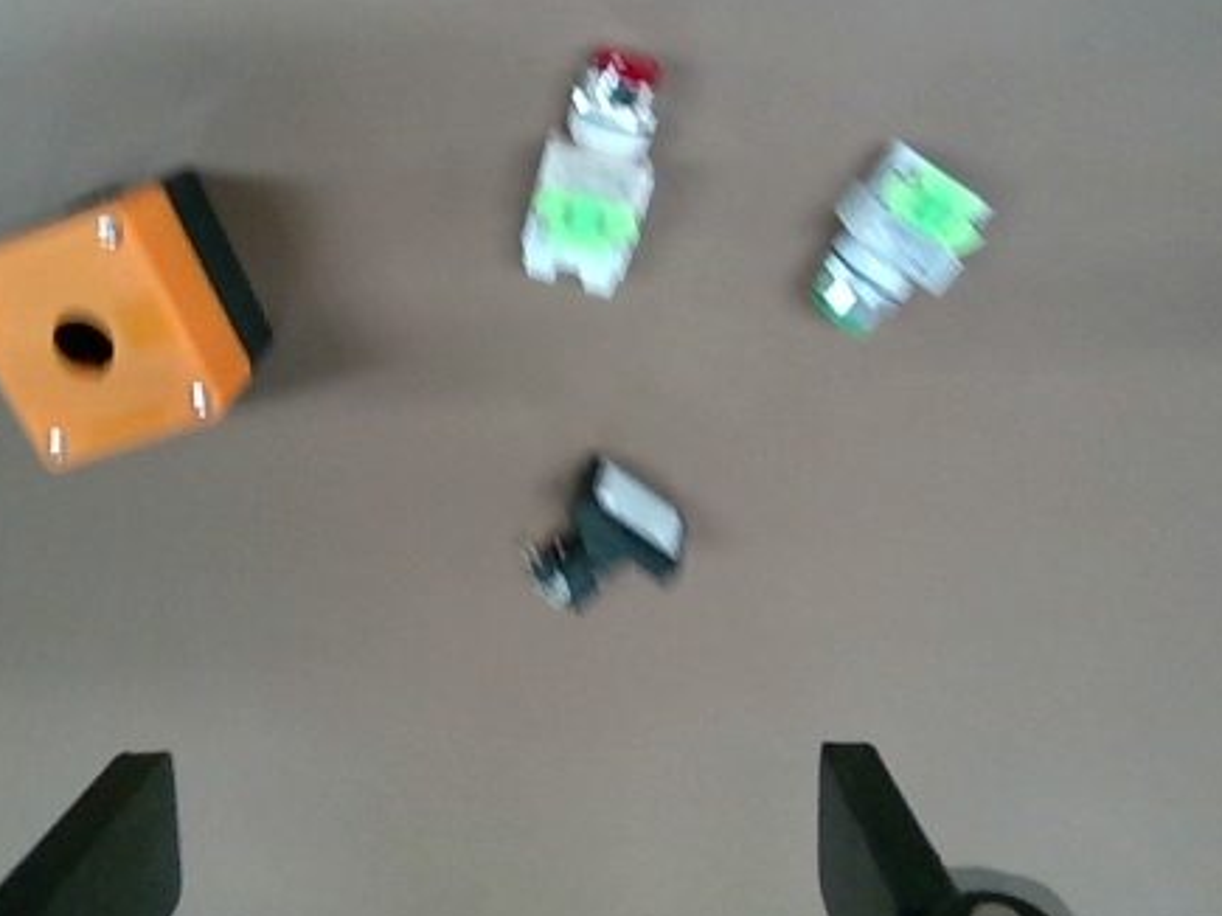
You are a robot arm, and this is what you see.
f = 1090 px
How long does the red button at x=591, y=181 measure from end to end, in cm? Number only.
8
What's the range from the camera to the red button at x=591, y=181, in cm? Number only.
38
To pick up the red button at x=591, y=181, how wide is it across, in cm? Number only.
4
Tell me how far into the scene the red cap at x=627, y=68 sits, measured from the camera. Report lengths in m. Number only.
0.37
